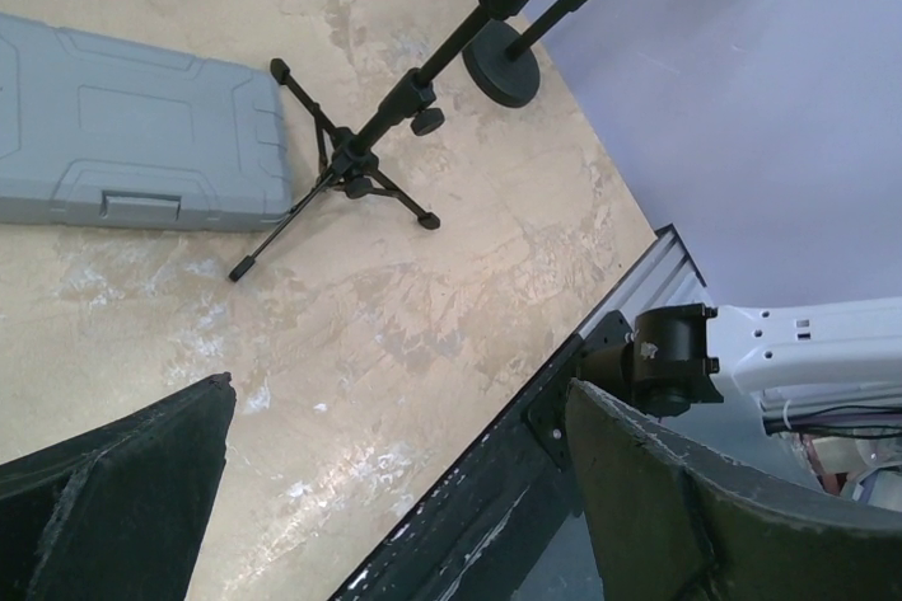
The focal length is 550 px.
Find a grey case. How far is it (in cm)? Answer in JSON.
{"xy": [97, 131], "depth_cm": 32.6}
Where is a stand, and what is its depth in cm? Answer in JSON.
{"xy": [351, 168], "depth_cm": 40.7}
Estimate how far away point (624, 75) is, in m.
0.685
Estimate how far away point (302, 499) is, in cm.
38.4
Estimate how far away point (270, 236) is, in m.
0.400
